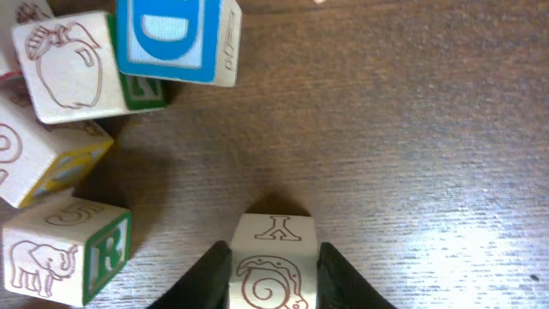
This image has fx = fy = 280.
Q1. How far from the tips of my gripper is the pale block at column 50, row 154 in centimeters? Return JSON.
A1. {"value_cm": 8.2}

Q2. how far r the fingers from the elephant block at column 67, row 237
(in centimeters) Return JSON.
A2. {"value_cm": 7.4}

